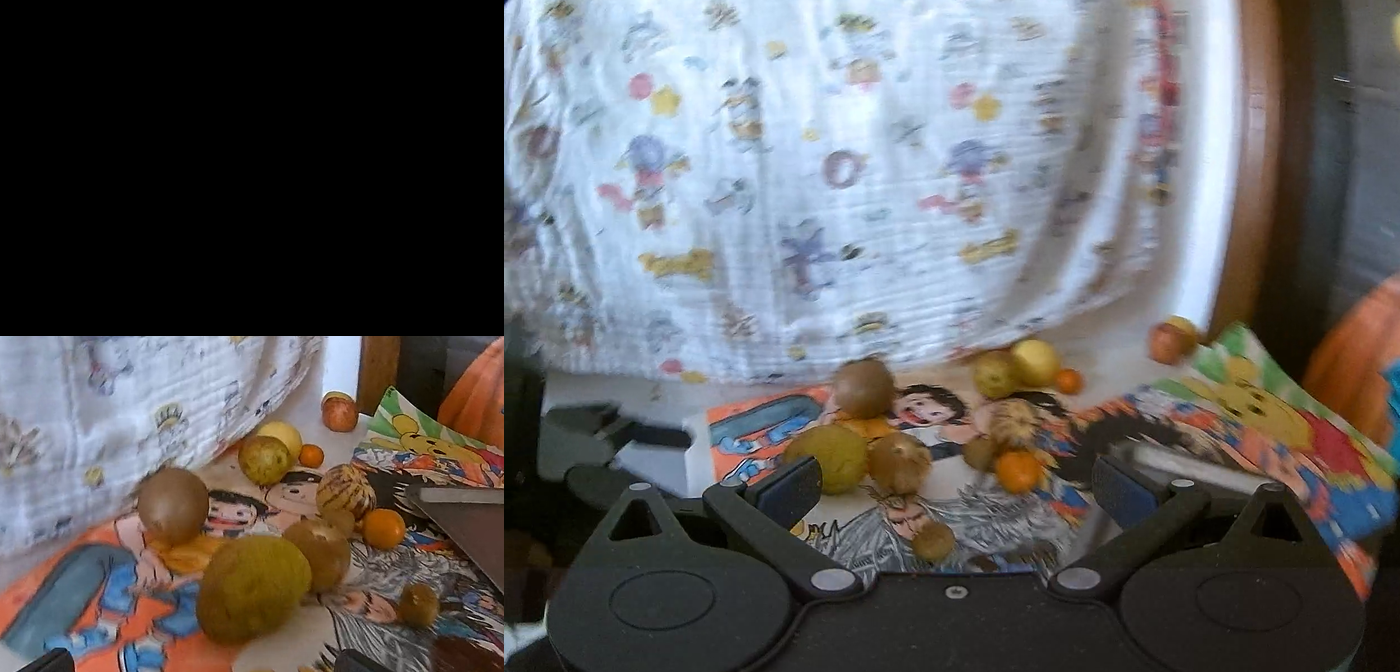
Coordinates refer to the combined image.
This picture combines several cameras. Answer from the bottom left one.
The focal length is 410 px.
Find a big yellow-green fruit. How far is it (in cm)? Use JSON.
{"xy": [254, 589], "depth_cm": 20.3}
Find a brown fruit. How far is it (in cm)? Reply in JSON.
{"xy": [318, 554], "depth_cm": 24.6}
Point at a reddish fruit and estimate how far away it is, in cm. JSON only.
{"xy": [339, 412], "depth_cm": 62.2}
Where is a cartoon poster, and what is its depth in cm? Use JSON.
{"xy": [113, 611], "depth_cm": 23.6}
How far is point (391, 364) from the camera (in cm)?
64.6
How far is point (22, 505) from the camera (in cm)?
21.5
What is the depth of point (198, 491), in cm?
30.8
